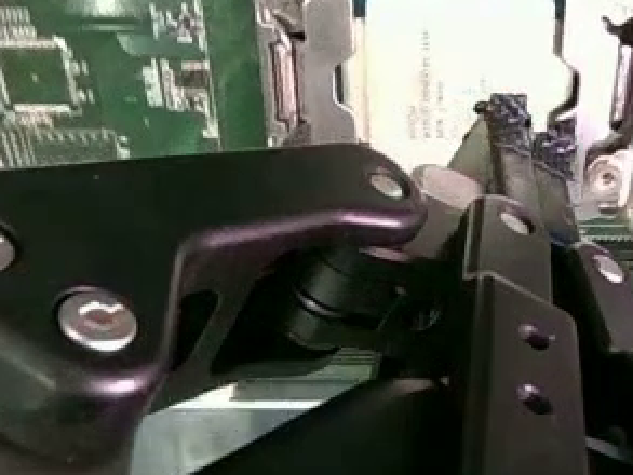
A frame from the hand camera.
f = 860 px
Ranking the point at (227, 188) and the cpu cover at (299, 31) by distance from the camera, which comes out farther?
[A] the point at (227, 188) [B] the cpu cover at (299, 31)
B
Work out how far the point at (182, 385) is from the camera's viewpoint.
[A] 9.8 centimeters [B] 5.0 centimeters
A
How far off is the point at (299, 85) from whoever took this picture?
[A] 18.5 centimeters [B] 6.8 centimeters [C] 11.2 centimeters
A
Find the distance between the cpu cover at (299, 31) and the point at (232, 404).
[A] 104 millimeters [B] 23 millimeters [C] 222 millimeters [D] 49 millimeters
A
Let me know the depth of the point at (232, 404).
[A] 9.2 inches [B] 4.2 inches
A
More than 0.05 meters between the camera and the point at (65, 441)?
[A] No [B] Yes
B
